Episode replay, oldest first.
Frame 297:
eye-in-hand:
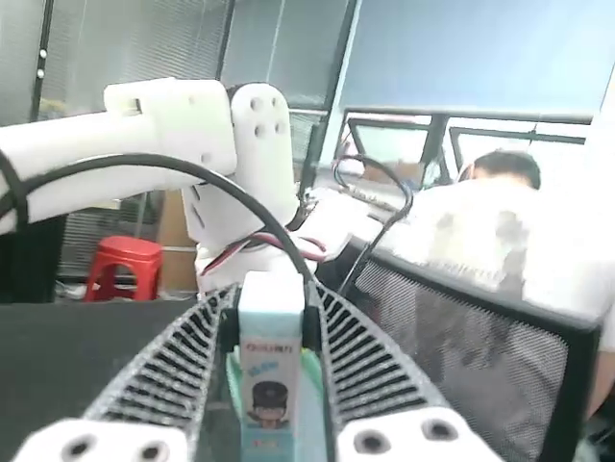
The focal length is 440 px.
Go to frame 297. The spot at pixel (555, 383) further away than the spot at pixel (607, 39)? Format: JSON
{"answer": false}

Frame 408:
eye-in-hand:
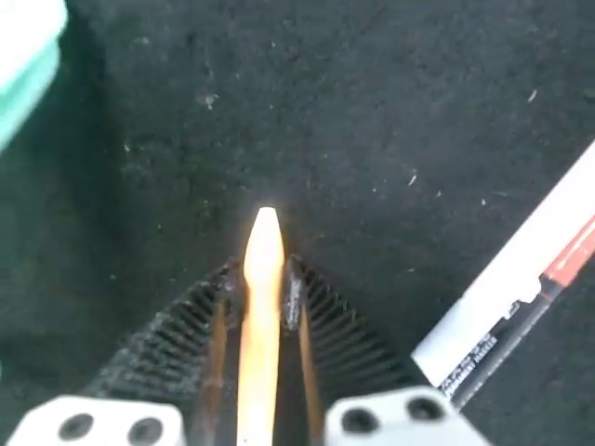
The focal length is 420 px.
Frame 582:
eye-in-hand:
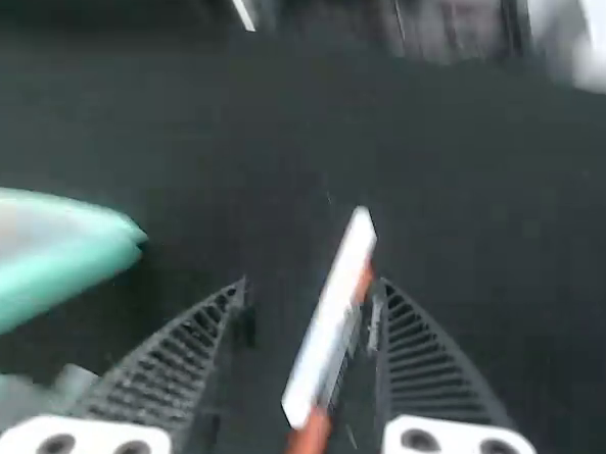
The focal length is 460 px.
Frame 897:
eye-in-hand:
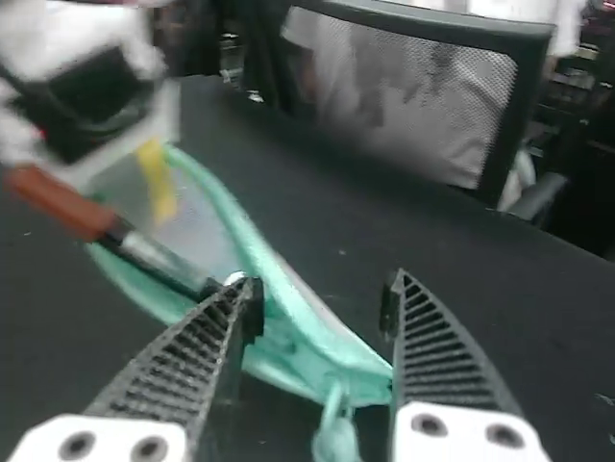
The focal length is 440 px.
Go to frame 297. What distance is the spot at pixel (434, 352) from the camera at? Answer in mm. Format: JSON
{"answer_mm": 695}

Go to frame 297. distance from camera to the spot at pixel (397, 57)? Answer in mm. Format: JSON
{"answer_mm": 2198}

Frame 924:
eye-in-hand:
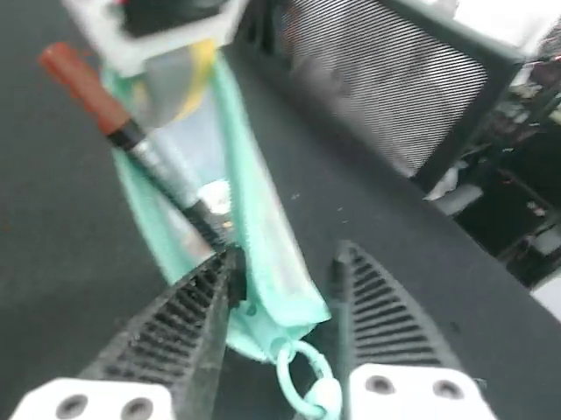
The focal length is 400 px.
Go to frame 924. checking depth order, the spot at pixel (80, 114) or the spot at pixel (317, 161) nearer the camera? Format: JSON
{"answer": "spot at pixel (80, 114)"}

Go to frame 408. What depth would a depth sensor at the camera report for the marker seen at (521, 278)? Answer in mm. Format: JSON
{"answer_mm": 135}

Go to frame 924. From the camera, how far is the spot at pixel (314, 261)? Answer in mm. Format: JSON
{"answer_mm": 326}

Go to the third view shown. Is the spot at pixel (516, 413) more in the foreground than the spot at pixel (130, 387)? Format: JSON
{"answer": false}

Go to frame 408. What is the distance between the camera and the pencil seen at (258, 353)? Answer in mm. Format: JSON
{"answer_mm": 129}

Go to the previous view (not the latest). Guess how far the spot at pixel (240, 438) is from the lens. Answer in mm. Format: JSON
{"answer_mm": 255}

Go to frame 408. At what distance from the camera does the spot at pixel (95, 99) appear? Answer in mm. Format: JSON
{"answer_mm": 120}

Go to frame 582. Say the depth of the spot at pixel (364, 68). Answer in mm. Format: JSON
{"answer_mm": 352}

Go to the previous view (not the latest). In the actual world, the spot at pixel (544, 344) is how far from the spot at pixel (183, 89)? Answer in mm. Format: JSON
{"answer_mm": 580}

